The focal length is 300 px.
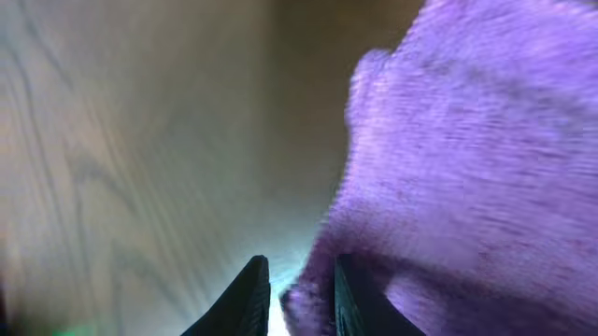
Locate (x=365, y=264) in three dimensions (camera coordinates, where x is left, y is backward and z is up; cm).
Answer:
(-2.4, -10.2, -3.3)

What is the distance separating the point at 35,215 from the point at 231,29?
244 millimetres

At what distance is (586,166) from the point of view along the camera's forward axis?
8.3cm

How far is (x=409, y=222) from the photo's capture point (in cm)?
10.1

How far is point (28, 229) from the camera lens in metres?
0.268

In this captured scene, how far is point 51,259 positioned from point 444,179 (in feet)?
0.963

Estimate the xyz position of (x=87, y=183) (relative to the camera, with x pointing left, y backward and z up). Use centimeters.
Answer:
(16.0, -23.0, -1.3)

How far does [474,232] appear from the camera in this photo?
0.305 feet

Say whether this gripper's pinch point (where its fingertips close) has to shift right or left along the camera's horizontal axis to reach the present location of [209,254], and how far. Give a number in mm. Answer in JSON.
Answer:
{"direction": "left", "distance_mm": 47}

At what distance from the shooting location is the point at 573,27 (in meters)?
0.085

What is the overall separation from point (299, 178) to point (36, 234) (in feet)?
0.850

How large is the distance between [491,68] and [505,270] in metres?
0.062

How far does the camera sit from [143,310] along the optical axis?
18.4 cm

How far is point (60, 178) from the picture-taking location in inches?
9.85

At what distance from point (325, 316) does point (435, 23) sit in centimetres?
10.7

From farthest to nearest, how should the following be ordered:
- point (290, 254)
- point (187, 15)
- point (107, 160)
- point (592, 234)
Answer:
point (107, 160) → point (187, 15) → point (290, 254) → point (592, 234)

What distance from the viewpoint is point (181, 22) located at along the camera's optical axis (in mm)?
197

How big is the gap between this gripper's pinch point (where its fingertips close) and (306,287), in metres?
0.015

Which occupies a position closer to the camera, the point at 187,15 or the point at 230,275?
the point at 230,275

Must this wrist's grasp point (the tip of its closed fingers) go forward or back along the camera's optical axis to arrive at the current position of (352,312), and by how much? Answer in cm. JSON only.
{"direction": "back", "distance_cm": 3.0}

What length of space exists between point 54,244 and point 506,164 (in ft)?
1.011

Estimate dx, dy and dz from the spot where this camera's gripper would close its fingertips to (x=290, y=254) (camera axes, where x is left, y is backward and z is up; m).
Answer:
(0.003, -0.046, -0.006)

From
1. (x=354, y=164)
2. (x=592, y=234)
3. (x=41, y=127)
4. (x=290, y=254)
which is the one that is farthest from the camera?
(x=41, y=127)

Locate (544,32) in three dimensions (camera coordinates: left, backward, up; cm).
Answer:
(-7.3, -8.8, 3.9)

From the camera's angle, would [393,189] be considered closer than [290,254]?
Yes

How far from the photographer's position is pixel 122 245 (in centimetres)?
20.1

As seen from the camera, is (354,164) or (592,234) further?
(354,164)
